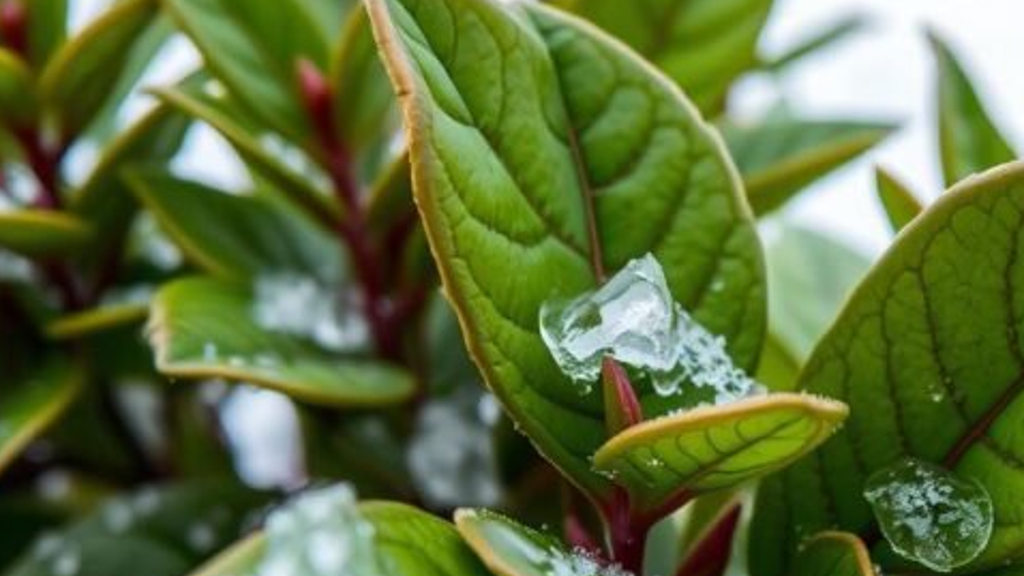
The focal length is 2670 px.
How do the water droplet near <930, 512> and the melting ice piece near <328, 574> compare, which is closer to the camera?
The melting ice piece, it seems.
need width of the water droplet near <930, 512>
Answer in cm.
It's about 0.8 centimetres across.
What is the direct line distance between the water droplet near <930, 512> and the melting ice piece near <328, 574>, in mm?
My estimate is 56 millimetres.
